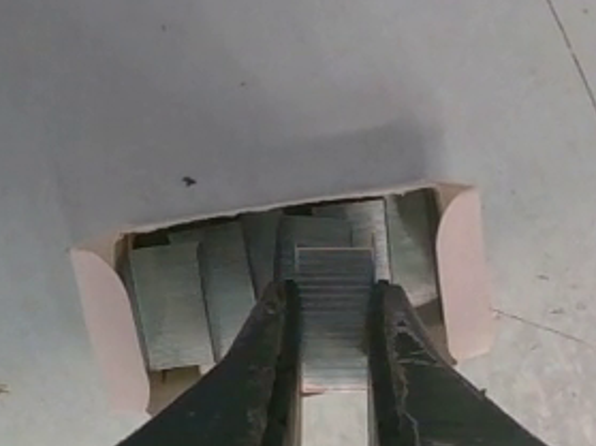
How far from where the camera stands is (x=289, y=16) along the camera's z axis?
154 mm

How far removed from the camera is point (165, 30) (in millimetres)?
154

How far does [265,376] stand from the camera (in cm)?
10.3

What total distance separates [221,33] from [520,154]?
2.22 inches

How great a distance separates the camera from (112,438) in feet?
0.56

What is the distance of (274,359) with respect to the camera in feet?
0.36

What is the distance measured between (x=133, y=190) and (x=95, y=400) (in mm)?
39

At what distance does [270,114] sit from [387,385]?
70mm

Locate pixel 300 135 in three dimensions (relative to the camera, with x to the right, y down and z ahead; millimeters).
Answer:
(1, -15, 159)

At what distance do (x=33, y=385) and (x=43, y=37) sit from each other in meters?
0.06

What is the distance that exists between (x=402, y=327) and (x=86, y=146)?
0.07 metres

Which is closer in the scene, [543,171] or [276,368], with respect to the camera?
[276,368]

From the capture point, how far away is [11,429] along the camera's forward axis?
0.556ft

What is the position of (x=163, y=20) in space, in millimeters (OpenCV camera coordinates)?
(-22, -34, 153)

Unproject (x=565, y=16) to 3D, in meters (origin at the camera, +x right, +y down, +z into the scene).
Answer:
(0.046, -0.036, 0.156)

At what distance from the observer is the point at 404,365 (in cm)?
10.5

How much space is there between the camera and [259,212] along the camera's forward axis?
5.88 inches

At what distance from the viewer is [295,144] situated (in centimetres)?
15.9

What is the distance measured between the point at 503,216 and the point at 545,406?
3.9 centimetres

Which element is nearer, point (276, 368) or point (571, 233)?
point (276, 368)
